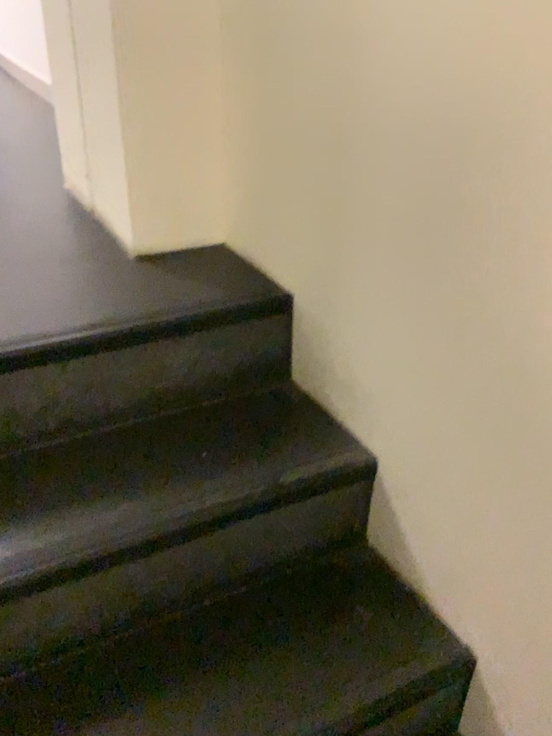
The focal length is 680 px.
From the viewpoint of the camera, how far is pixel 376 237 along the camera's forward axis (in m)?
0.92

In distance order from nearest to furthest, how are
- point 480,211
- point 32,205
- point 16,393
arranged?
1. point 480,211
2. point 16,393
3. point 32,205

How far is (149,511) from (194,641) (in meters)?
0.20

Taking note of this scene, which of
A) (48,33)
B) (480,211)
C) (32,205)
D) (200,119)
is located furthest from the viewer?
(32,205)

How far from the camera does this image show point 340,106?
0.92 metres

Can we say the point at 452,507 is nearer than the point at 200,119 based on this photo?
Yes

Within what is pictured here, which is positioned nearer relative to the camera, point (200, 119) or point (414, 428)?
point (414, 428)

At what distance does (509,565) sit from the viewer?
82 centimetres

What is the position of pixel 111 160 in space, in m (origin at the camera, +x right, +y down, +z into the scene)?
(-0.32, -0.41, 1.35)

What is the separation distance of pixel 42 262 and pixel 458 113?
0.89 m

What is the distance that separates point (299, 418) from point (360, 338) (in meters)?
0.20

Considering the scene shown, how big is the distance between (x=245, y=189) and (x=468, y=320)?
22.8 inches

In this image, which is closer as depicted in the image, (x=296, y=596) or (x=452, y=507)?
(x=452, y=507)

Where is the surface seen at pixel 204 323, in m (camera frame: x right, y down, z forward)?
(-0.12, -0.07, 1.13)

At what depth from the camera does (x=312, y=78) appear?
3.19 feet

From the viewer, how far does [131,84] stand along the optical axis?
116cm

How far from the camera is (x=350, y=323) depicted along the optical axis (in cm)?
104

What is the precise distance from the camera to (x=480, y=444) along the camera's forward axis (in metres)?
0.82

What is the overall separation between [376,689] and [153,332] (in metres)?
0.61

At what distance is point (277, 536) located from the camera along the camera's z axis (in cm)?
104

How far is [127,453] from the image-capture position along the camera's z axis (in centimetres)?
107

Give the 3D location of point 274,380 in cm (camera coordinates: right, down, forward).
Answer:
(0, 2, 123)

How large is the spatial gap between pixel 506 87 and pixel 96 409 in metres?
0.75
